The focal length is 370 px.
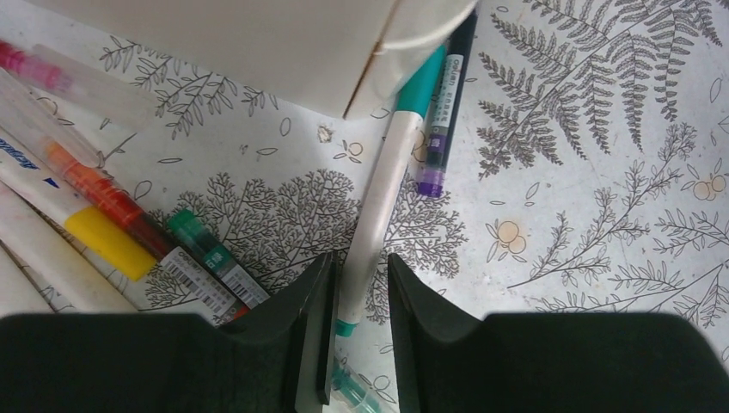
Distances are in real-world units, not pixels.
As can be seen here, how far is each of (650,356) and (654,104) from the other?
0.635 ft

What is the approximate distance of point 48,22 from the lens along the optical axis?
13.3cm

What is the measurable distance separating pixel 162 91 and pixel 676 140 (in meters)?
0.233

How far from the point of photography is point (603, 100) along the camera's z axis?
0.171 metres

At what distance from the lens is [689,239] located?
0.594 ft

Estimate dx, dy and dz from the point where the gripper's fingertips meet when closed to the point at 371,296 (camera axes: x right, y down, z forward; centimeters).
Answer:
(0.5, 1.8, 0.7)

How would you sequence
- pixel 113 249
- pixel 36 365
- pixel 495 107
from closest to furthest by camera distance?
pixel 36 365 < pixel 113 249 < pixel 495 107

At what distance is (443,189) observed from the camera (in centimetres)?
16.0

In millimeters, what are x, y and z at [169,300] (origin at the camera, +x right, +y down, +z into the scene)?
(-77, 35, 143)

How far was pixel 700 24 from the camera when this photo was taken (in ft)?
0.581

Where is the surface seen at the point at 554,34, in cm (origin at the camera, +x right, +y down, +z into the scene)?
(8.5, -7.9, 16.5)

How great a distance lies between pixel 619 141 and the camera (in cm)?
17.3

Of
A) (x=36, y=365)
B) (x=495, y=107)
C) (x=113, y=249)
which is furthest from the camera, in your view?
(x=495, y=107)

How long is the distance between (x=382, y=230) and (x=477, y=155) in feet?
0.177

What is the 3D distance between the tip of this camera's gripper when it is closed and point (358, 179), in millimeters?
32

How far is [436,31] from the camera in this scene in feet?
0.248

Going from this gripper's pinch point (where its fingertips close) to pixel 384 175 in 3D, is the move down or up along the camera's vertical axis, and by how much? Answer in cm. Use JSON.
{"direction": "up", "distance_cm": 3.3}

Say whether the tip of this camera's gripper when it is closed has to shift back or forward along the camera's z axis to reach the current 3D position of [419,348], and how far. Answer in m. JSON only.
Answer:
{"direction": "back", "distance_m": 0.087}

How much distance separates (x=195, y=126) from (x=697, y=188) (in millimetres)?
234

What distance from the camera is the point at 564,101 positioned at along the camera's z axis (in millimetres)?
167

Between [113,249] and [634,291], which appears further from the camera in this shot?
[634,291]

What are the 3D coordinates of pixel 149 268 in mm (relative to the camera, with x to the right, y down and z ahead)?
(-81, 21, 137)

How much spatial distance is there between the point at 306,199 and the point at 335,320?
4.9cm

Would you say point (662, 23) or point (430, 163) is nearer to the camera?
point (430, 163)

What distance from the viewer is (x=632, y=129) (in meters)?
0.174

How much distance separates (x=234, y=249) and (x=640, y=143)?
192 mm
